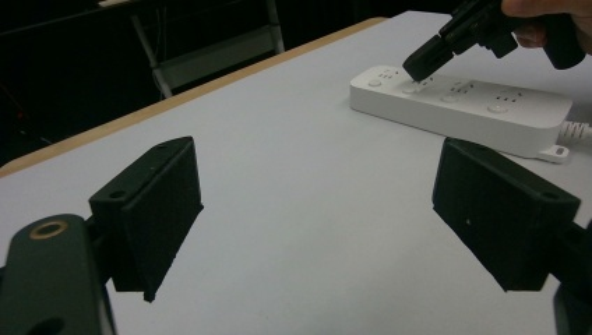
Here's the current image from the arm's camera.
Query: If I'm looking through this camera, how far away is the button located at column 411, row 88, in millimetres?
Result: 318 mm.
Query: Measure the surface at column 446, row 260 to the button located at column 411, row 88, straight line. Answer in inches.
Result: Approximately 7.5 in.
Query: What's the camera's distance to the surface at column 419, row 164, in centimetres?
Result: Maybe 27.2 cm.
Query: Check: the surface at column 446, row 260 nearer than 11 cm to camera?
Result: No
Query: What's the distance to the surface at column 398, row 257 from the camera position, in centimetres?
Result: Close to 20.2 cm.
